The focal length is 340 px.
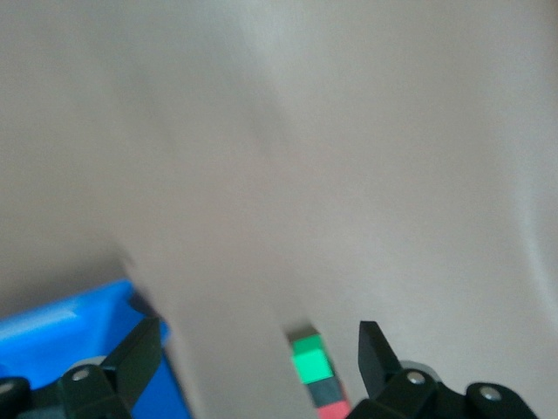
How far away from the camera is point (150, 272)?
36.7cm

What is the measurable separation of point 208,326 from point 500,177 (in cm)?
34.0

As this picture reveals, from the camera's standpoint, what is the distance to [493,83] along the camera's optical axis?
317 mm

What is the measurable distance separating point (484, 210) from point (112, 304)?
0.38 metres

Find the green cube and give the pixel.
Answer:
[312, 360]

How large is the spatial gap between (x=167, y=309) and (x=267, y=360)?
0.408 ft

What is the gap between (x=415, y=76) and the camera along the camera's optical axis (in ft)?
1.05

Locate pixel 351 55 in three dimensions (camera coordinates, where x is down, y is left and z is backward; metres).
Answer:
(-0.150, -0.067, -0.320)

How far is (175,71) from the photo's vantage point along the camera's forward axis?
33.1 cm

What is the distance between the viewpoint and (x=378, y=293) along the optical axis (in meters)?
0.36

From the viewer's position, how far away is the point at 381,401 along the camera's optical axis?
0.09 m

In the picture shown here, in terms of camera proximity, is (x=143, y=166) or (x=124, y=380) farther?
(x=143, y=166)

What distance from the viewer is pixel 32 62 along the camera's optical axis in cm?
33.7

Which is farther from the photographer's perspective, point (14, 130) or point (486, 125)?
point (14, 130)

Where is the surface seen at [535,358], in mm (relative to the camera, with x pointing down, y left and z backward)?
(157, -275, -363)

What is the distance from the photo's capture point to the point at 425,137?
0.33m

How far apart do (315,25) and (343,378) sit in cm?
36.8

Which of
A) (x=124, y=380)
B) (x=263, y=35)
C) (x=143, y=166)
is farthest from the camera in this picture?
(x=143, y=166)
